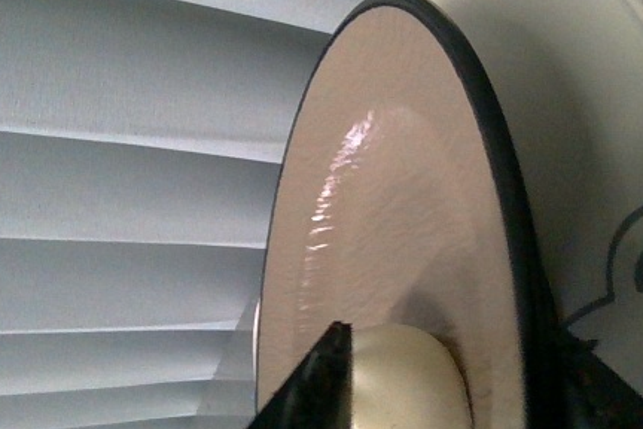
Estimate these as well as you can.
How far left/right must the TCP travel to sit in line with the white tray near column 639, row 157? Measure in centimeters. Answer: Right 5.2 cm
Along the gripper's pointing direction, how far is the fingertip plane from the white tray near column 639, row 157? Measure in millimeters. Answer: Around 51 mm
